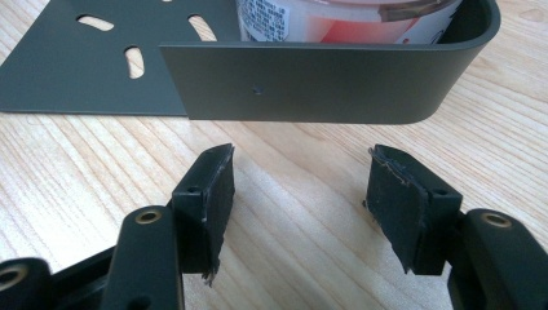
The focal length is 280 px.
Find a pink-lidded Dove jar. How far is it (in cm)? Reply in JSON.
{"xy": [375, 22], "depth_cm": 8.7}
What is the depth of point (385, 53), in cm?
9.3
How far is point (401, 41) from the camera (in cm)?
9.5
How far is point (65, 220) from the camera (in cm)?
10.5
